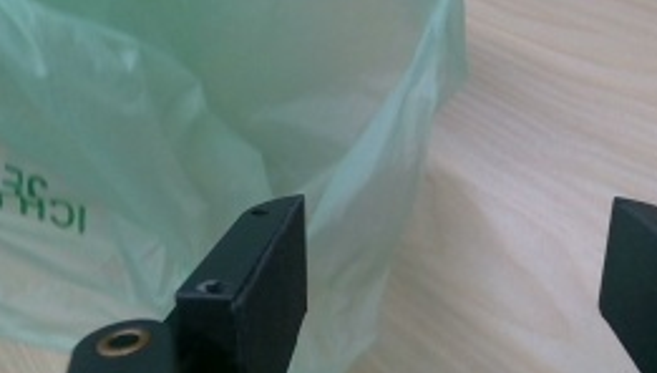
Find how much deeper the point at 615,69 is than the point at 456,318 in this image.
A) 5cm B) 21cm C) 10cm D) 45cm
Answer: A) 5cm
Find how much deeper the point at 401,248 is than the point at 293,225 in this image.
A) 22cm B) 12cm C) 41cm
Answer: B) 12cm
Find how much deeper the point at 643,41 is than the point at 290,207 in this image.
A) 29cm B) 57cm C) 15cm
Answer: C) 15cm
